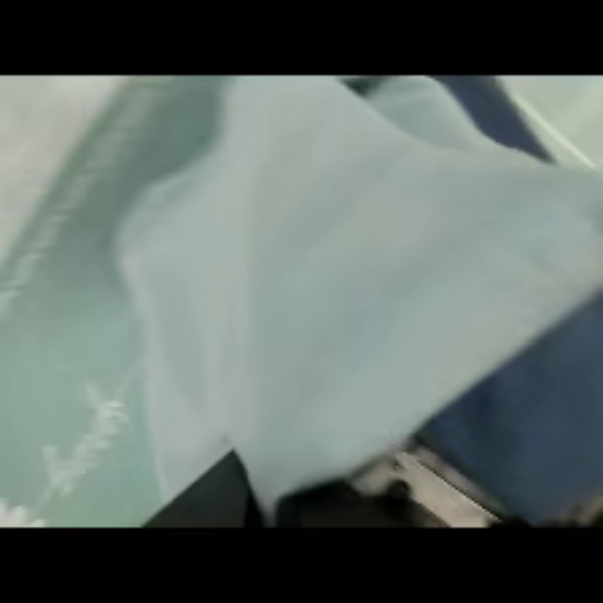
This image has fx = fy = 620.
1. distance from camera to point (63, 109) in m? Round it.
0.46 m
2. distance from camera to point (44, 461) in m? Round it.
0.51 m
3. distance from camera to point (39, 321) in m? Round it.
0.49 m
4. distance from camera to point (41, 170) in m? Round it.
0.47 m
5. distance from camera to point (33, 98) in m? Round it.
0.47 m
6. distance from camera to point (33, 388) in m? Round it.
0.50 m
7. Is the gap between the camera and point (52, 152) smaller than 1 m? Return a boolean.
True
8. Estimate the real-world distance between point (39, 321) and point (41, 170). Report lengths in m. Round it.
0.12 m
